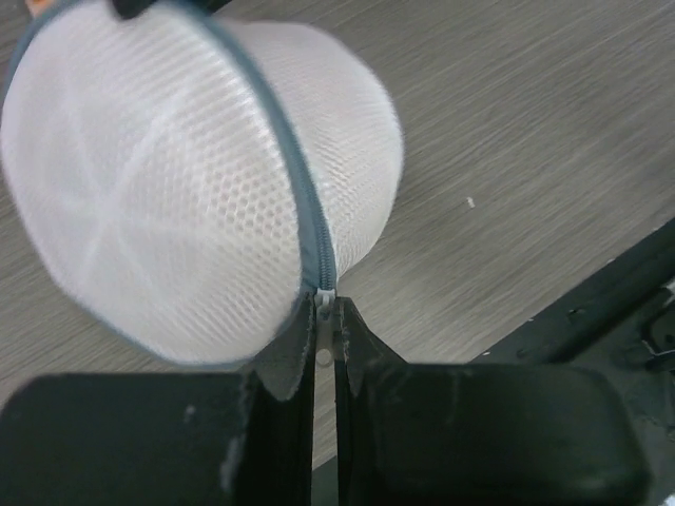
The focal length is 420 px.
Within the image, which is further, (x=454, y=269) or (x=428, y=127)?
(x=428, y=127)

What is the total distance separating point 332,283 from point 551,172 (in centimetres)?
25.8

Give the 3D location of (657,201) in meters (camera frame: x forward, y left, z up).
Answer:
(0.328, -0.256, 0.043)

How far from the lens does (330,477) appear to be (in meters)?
0.28

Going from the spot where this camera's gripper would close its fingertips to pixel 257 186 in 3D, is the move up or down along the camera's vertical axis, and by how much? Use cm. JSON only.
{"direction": "up", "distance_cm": 4.4}

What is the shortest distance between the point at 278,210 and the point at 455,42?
286 millimetres

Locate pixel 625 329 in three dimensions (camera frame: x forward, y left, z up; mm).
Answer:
(304, -214, -55)

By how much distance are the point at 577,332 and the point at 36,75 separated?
359 millimetres

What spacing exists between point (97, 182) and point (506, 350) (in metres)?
0.28

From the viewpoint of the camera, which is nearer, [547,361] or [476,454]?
[476,454]

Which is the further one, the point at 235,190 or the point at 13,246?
the point at 13,246

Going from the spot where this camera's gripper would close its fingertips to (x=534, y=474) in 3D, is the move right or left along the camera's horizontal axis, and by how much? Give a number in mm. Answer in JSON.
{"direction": "right", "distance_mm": 17}

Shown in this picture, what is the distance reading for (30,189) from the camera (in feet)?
0.61

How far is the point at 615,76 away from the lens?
351mm

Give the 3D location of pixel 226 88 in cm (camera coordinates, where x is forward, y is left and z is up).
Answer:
(14.7, 4.0, 6.0)

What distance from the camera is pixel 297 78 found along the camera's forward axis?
16.7 centimetres

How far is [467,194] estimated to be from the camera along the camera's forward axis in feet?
1.06

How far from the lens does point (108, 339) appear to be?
0.29m

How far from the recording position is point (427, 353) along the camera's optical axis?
0.29 meters

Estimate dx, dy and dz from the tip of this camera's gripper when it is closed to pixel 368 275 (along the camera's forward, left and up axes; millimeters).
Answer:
(155, -25, 3)

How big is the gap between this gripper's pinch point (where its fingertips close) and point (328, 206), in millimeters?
38

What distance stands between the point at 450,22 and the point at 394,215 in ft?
0.60

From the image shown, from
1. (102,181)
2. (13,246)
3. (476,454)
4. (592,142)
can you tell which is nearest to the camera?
(476,454)

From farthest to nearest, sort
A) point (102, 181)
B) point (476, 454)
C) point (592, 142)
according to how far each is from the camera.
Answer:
1. point (592, 142)
2. point (102, 181)
3. point (476, 454)

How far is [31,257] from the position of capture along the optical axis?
29.6 centimetres

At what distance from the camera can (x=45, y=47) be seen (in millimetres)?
162

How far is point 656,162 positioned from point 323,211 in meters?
0.33
